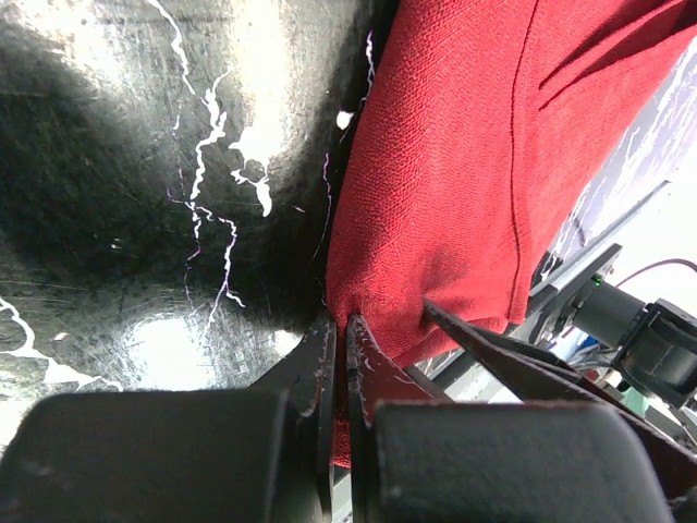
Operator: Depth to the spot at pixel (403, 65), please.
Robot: 4.6 inches
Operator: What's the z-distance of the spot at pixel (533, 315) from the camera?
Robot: 15.5 inches
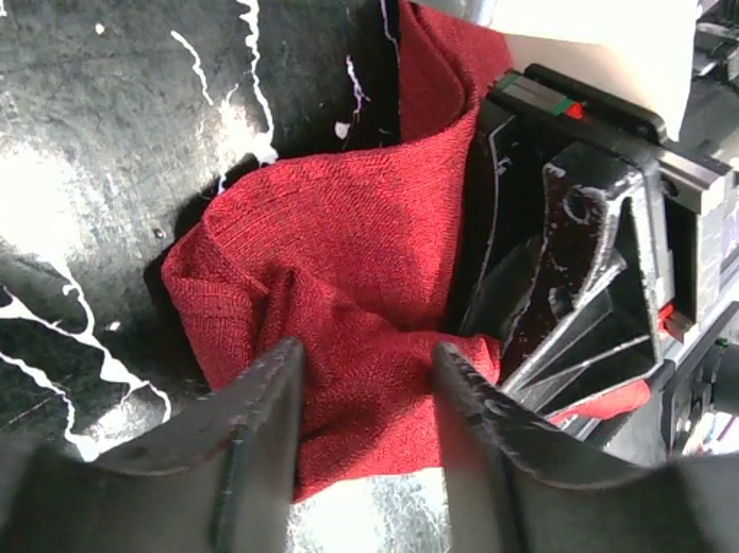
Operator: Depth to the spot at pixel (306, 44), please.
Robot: 6.7 inches
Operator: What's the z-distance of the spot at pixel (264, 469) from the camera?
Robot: 3.4 inches
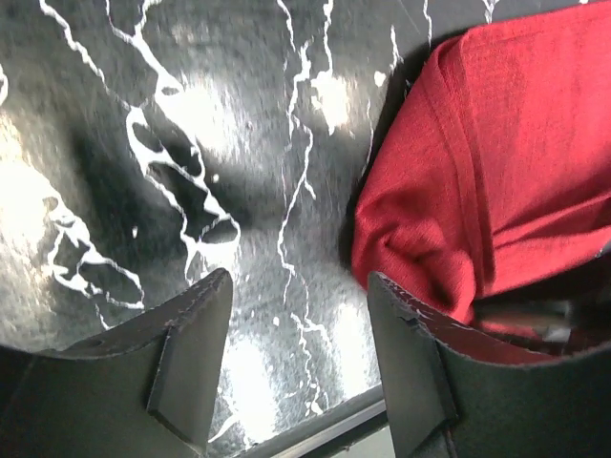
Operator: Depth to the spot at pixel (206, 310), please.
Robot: 4.3 inches
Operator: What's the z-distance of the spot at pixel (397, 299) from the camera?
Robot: 4.4 inches
